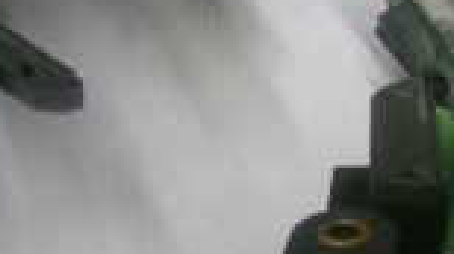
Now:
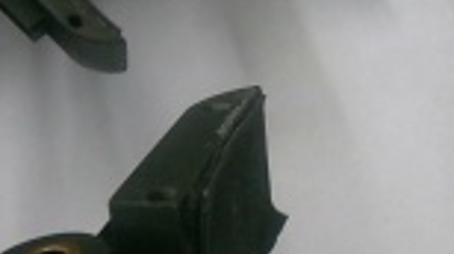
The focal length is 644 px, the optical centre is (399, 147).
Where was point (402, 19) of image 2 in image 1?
[281, 18]
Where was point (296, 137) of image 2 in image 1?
[192, 153]
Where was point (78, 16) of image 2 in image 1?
moved
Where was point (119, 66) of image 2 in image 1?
moved
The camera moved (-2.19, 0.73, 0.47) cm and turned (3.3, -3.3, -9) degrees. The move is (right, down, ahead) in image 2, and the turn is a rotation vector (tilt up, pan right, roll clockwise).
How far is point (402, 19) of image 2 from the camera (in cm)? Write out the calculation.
Same point in image 1: (281, 18)
Lens distortion: small
Corrected for the turn = (281, 18) rotated by (-3.3, 3.3, 9) degrees = (338, 43)
Parallax in x = 338 - 402 = -64 px
Pixels from centre = 338 - 399 = -61 px
Depth = (focal length * move right - pixels from centre * move ahead) / parallax = (644 * (-2.19) - (-61) * 0.47) / (-64) = (-1410.36 - (-28.67)) / (-64) = -1381.69 / (-64) = 21.6 cm
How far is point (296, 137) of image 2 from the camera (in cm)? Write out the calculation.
Same point in image 1: (192, 153)
Lens distortion: small
Corrected for the turn = (192, 153) rotated by (-3.3, 3.3, 9) degrees = (231, 160)
Parallax in x = 231 - 296 = -65 px
Pixels from centre = 231 - 399 = -168 px
Depth = (focal length * move right - pixels from centre * move ahead) / parallax = (644 * (-2.19) - (-168) * 0.47) / (-65) = (-1410.36 - (-78.96)) / (-65) = -1331.4 / (-65) = 20.5 cm
